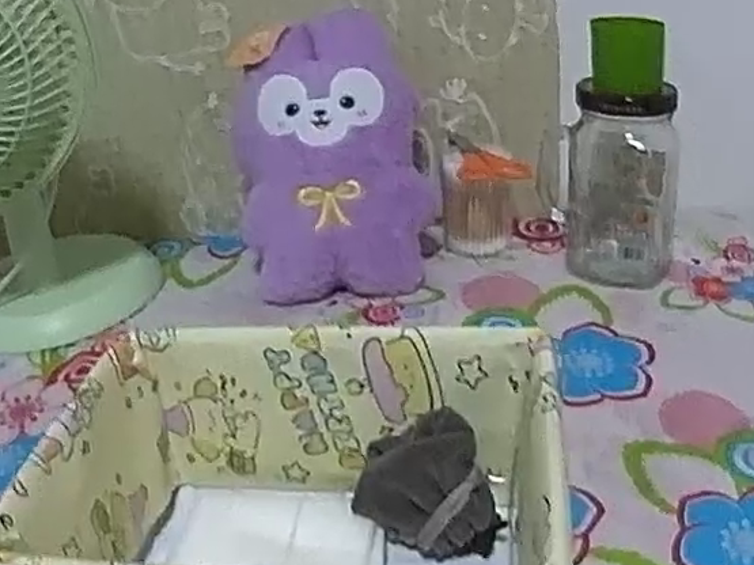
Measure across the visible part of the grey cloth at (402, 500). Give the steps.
Real size: about 5.8 cm
Endpoints: (357, 515), (486, 473)
Size in the image = sqrt((486 - 357)^2 + (515 - 473)^2) = 136 px
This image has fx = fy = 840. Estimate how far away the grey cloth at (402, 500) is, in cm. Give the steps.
Depth = focal length * real size / size in the image = 840 * 5.8 / 136 = 35.8 cm
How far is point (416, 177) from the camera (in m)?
0.594
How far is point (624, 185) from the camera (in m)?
0.539
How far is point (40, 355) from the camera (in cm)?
58.3
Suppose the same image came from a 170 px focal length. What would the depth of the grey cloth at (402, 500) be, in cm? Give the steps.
Depth = focal length * real size / size in the image = 170 * 5.8 / 136 = 7.2 cm
